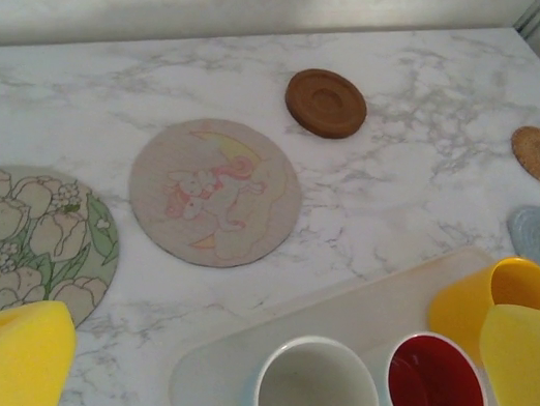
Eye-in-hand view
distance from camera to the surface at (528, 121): 62.7 cm
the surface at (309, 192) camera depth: 45.7 cm
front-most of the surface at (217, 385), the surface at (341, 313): The surface at (217, 385)
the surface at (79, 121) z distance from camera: 42.8 cm
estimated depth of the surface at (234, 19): 54.0 cm
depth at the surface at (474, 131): 58.2 cm
